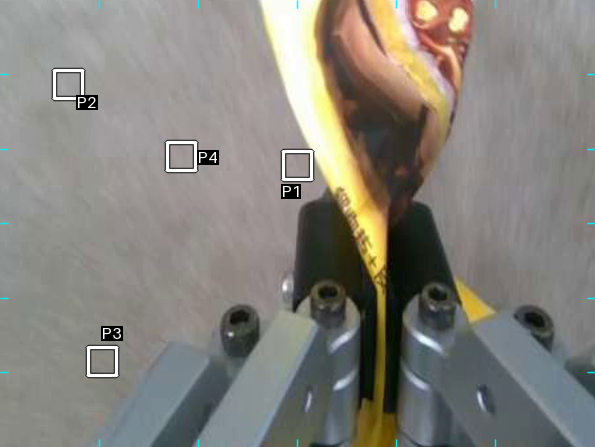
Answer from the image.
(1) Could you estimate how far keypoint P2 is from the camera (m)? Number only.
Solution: 0.312
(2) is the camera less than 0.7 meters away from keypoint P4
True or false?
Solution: true
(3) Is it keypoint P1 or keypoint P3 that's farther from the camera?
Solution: keypoint P1
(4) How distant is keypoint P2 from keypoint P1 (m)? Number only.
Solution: 0.170
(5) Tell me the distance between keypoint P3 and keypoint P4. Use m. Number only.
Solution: 0.111
